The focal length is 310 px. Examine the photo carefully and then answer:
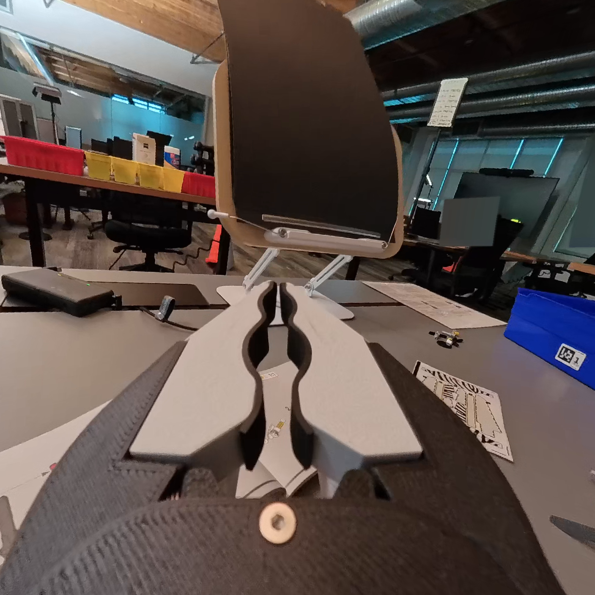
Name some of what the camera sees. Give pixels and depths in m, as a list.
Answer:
- white stand [329, 241]: 0.439 m
- grey table [37, 364]: 0.270 m
- sticker sheet [467, 408]: 0.363 m
- black power bank [57, 291]: 0.368 m
- blue bin [581, 341]: 0.512 m

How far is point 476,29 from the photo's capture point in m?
4.21

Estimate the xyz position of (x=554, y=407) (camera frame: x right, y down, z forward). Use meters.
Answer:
(0.335, 0.144, 0.408)

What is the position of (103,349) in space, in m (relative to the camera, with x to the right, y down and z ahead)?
(-0.208, 0.056, 0.315)

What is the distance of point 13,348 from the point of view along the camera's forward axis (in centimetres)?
28.3

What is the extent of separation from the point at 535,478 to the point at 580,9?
5.43m

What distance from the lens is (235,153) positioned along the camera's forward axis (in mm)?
372

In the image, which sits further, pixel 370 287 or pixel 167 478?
pixel 370 287

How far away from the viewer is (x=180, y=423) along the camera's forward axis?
6.8cm

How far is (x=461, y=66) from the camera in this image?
16.878ft

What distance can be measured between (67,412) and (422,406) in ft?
0.88

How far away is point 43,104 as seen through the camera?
425.8 cm

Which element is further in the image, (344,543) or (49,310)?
(49,310)

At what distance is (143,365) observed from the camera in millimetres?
305

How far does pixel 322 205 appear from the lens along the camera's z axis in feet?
1.46

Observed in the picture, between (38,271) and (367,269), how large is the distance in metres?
4.57

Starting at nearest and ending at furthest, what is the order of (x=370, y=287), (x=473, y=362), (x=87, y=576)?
(x=87, y=576), (x=473, y=362), (x=370, y=287)

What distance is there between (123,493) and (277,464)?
178mm
